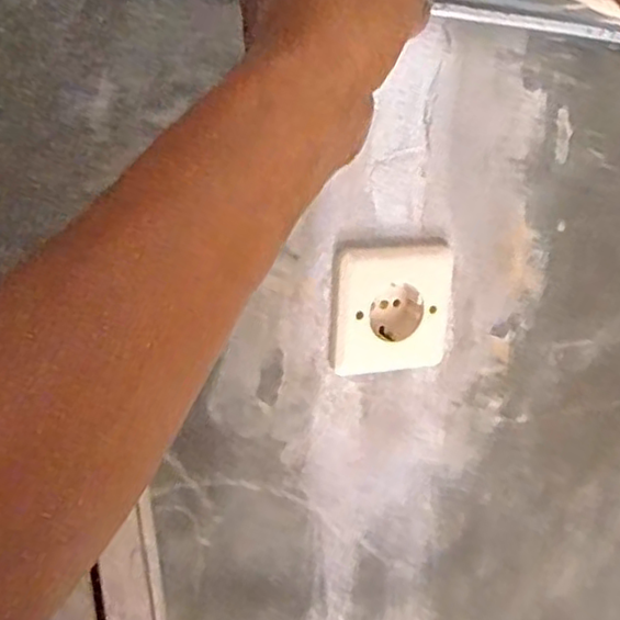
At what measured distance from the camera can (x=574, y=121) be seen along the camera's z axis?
472 millimetres

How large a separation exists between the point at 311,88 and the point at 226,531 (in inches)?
11.99

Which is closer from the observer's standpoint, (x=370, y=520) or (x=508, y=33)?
(x=508, y=33)

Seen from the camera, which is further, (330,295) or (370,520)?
(370,520)

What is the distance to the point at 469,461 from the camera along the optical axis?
521mm

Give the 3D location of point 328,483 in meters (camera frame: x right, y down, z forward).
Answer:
(0.013, 0.115, 0.478)

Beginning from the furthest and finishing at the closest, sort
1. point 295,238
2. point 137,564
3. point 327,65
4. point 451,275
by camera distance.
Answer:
1. point 451,275
2. point 295,238
3. point 137,564
4. point 327,65

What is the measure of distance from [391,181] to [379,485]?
20.7cm

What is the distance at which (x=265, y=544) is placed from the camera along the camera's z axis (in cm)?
47.1

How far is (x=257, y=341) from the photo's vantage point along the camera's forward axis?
0.430m

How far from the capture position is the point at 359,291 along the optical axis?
17.32 inches

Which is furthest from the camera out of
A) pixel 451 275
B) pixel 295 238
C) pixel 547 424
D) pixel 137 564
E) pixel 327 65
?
pixel 547 424

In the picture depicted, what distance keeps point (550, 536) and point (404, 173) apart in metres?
0.331

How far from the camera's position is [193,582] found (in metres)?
0.452

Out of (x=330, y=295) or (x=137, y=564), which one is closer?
(x=137, y=564)

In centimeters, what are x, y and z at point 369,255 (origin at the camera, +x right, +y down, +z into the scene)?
(3.6, -3.3, 43.9)

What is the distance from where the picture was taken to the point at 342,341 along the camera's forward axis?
445mm

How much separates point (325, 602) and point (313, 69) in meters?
0.388

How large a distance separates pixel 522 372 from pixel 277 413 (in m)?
0.186

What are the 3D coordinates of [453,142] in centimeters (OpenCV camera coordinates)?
(8.7, -10.1, 44.3)

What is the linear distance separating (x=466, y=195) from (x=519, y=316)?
0.100 metres

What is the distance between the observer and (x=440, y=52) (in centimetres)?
42.2

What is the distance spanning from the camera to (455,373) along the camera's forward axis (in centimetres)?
49.4
